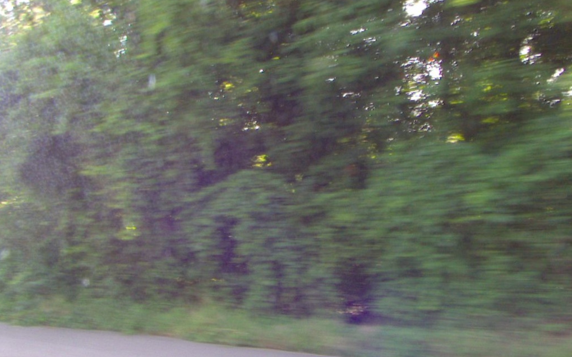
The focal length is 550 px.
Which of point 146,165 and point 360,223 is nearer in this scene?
point 360,223

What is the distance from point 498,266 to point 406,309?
1.34 m

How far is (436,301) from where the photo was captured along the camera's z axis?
7.69 m

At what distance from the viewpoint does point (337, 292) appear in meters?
9.21

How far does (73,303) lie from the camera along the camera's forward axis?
37.3ft

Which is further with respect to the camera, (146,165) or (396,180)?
(146,165)

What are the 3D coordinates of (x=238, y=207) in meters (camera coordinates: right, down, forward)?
(-0.82, 0.46, 9.26)

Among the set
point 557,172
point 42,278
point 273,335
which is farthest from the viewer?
point 42,278

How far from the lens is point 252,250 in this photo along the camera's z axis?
9928 millimetres

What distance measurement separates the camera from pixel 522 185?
7.17 meters

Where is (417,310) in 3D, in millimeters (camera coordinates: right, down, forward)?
(1840, 1775, 7685)

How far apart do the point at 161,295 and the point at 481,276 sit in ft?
18.8

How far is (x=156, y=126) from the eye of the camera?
9466 millimetres

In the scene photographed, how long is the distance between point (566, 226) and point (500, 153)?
169 centimetres

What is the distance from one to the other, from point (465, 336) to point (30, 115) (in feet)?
23.5

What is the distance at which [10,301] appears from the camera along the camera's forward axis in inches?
447

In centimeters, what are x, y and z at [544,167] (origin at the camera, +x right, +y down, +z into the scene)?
(318, -11, 706)

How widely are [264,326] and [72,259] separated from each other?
5.10 metres

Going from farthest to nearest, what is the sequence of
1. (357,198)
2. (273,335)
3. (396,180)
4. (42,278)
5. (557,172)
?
(42,278), (357,198), (396,180), (273,335), (557,172)

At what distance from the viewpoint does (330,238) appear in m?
8.88

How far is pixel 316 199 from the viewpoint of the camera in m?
9.34

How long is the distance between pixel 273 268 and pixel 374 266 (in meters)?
2.61

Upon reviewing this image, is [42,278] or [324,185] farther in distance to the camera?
[42,278]
